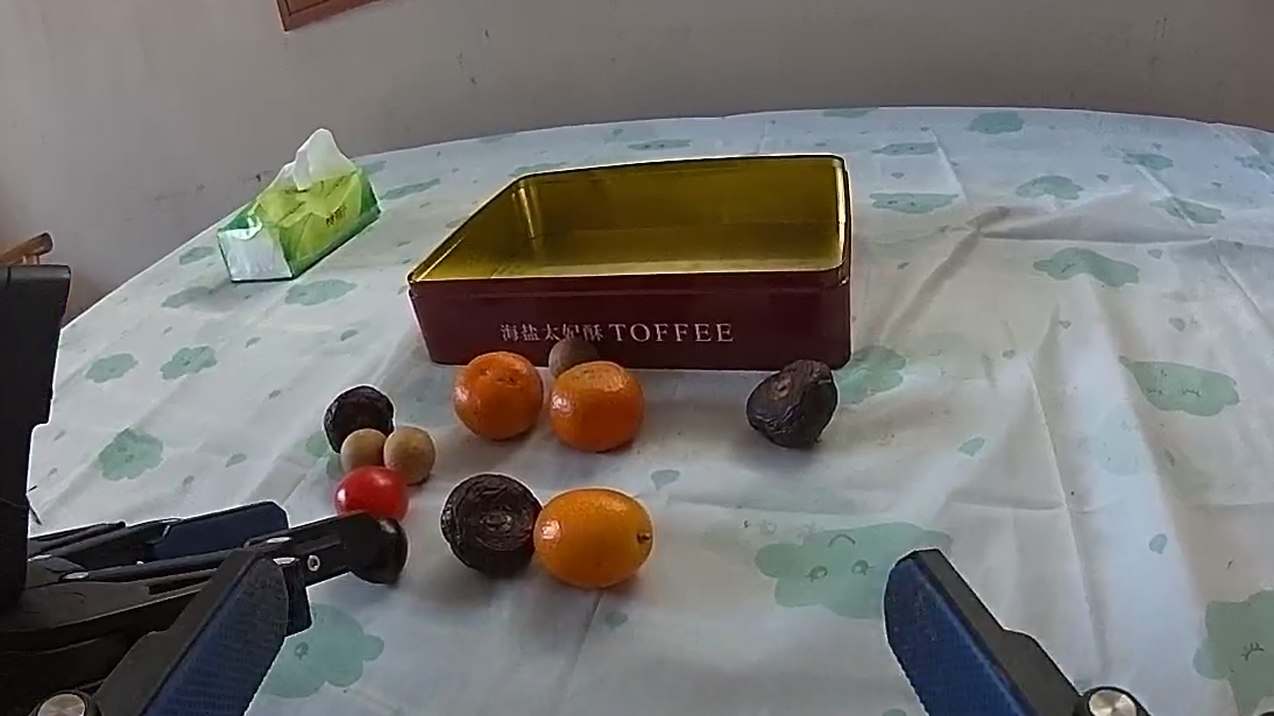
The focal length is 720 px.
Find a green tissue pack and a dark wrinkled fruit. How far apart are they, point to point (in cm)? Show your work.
Green tissue pack: pixel (320, 200), depth ~ 61.3 cm
Dark wrinkled fruit: pixel (793, 405), depth ~ 27.5 cm
Difference across the image ~ 36.1 cm
Depth difference = 61.3 - 27.5 = 33.8 cm
Distance = sqrt(difference across the image**2 + depth difference**2) = sqrt(36.1**2 + 33.8**2) = 49.5 cm
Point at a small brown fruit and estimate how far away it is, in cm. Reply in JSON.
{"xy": [411, 448], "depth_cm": 30.8}
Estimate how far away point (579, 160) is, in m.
0.707
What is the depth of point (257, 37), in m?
1.062
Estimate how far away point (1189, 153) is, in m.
0.472
